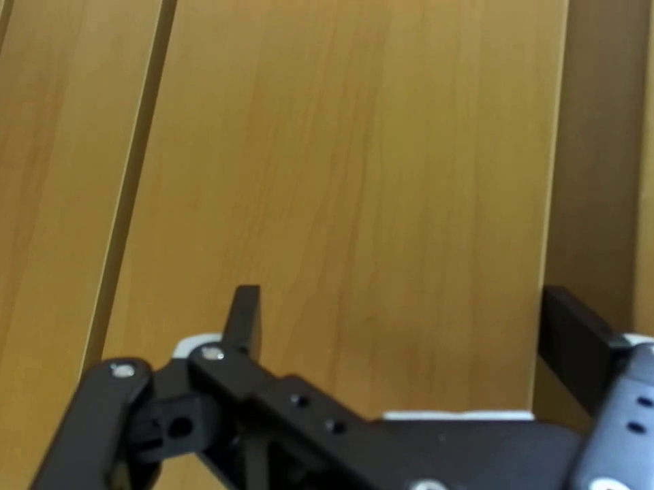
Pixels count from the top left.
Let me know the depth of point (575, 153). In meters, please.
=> Roughly 0.170 m from the viewpoint.
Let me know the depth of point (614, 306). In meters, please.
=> Roughly 0.152 m from the viewpoint.
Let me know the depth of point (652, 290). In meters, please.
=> Roughly 0.148 m from the viewpoint.
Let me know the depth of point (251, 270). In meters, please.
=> Roughly 0.212 m from the viewpoint.
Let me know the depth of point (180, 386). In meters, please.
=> Roughly 0.110 m from the viewpoint.
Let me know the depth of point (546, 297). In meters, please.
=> Roughly 0.154 m from the viewpoint.
